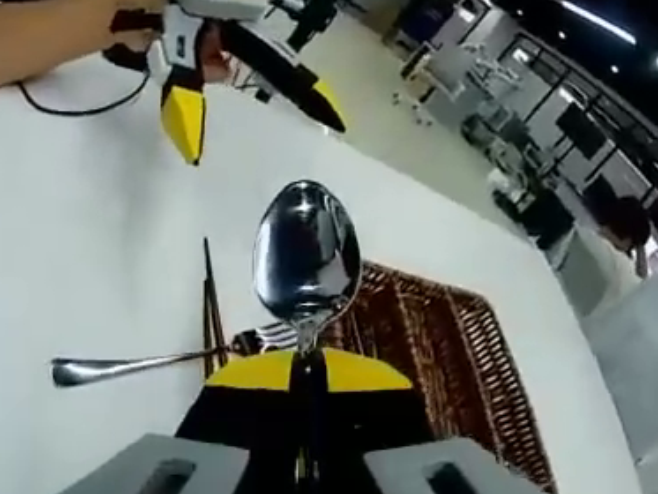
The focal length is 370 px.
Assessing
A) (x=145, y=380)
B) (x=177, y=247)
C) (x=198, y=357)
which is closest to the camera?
(x=145, y=380)

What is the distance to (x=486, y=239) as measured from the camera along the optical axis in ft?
2.364

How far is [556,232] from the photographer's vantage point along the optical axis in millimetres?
3546

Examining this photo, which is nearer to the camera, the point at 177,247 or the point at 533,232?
the point at 177,247

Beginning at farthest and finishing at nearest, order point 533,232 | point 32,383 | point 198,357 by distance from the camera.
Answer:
point 533,232 → point 198,357 → point 32,383

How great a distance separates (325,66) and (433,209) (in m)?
3.097

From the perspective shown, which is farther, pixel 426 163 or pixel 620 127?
pixel 620 127

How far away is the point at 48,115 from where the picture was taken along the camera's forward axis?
272 millimetres

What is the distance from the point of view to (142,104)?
37.1 cm

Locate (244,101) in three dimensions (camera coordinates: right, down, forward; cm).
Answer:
(-12.4, -21.3, 51.0)

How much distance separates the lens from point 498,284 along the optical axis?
62.6 cm

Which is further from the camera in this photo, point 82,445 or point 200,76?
point 200,76

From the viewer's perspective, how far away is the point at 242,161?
16.64 inches

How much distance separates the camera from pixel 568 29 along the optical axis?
3.925 m

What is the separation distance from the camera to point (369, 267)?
0.349 meters

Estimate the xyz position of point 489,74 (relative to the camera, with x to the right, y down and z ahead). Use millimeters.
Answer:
(2372, -2368, 4615)

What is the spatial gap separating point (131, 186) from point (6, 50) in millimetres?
197

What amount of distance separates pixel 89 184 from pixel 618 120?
19.492 ft

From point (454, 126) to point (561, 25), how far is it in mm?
2482

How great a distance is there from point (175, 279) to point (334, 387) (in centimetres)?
22.0

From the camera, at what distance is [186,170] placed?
0.357 metres

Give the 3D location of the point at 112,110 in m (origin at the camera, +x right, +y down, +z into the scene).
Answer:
(-0.235, -0.140, 0.334)

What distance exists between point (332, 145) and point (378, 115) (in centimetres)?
293.3
